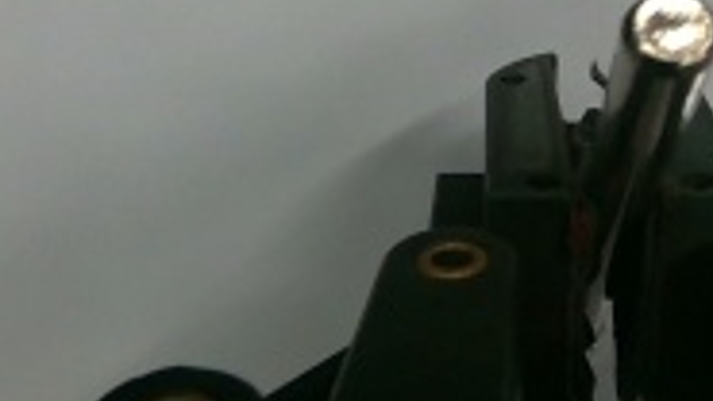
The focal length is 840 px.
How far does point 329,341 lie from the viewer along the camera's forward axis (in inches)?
4.60

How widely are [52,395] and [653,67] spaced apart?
0.090 metres

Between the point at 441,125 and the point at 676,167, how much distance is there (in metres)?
0.053

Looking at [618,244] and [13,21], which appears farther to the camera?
[13,21]

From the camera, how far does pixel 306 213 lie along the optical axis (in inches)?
4.90

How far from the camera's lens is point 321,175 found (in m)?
0.126

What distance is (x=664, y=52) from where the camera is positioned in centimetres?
6.2

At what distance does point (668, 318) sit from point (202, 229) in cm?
7.1

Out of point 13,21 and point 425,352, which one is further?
point 13,21

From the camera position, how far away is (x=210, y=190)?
0.128m

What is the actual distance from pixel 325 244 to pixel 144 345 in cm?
2.7

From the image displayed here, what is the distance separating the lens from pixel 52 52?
0.141 meters

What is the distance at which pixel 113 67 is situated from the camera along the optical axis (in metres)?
0.138

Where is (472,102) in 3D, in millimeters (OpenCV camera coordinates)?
(18, -15, 128)

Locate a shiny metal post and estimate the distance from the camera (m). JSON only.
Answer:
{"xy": [649, 109], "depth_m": 0.067}

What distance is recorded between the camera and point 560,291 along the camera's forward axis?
0.258ft

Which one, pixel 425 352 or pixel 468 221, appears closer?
pixel 425 352

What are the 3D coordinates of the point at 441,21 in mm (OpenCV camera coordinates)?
(14, -29, 135)
